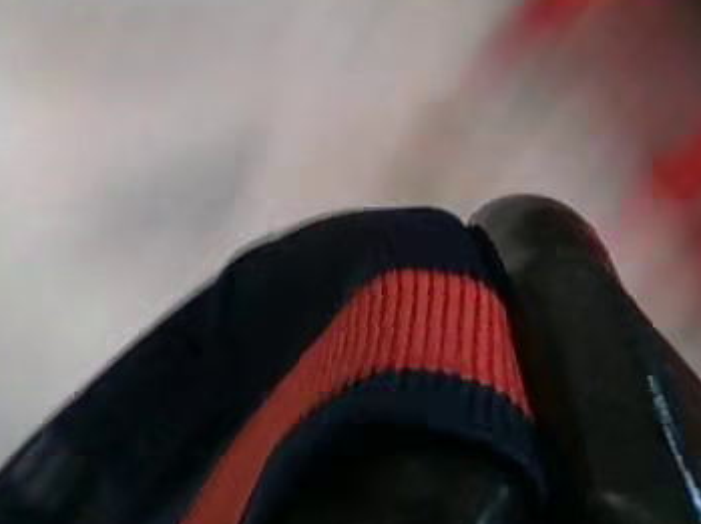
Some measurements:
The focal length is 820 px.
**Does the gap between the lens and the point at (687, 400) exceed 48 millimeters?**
Yes.

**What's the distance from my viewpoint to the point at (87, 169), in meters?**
The camera is 0.784 meters from the point at (87, 169).

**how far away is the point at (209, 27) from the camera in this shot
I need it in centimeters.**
The depth is 86.4 centimeters.

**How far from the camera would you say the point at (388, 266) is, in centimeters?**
7.0 centimeters, roughly.

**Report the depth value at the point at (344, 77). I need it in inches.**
The camera is 35.5 inches from the point at (344, 77).

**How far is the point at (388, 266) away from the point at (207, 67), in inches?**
It comes to 32.3 inches.

